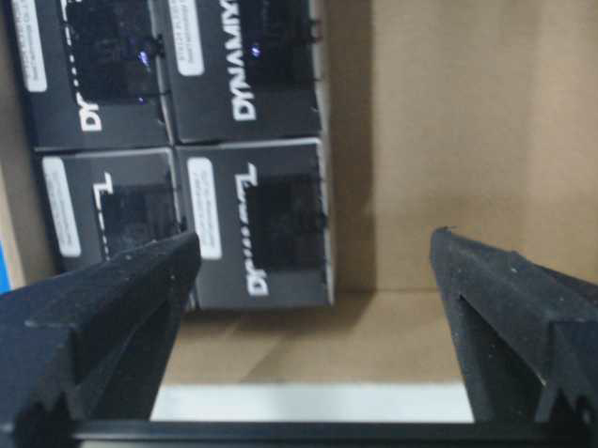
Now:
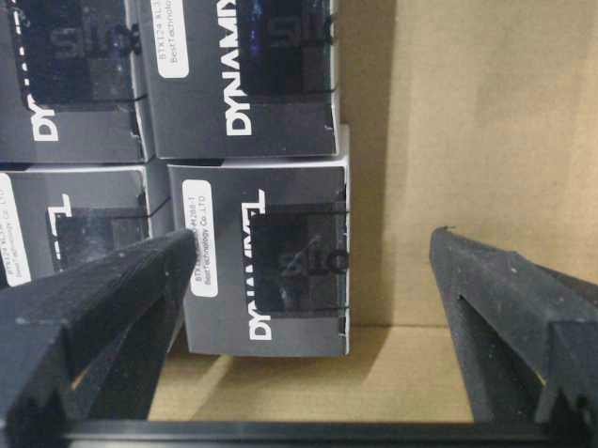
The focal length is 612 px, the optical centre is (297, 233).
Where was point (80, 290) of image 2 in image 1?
on the gripper
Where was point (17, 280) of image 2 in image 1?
[68, 249]
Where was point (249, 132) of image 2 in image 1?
[252, 117]
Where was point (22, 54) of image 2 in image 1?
[72, 60]
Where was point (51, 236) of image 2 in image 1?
[96, 209]
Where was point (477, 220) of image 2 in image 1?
[452, 192]
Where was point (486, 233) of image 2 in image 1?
[461, 203]
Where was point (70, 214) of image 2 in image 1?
[111, 190]
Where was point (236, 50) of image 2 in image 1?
[239, 50]
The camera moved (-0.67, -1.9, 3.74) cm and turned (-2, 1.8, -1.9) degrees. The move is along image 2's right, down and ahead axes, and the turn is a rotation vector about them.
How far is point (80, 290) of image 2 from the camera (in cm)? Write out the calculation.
Same point in image 1: it moves with the camera, so can't triangulate
Depth by eye: about 10.6 cm
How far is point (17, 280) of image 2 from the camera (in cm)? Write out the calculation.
Same point in image 1: (68, 249)
Lens distortion: small
Without the rotation = (68, 249) rotated by (2, -1.8, 1.9) degrees = (46, 220)
Disparity in y = 220 - 280 = -60 px
Pixels from centre = 220 - 233 = -13 px
Depth = (focal length * move down - pixels from centre * move ahead) / disparity = (612 * (-1.9) - (-13) * 3.74) / (-60) = (-1162.8 - (-48.62)) / (-60) = -1114.18 / (-60) = 18.6 cm
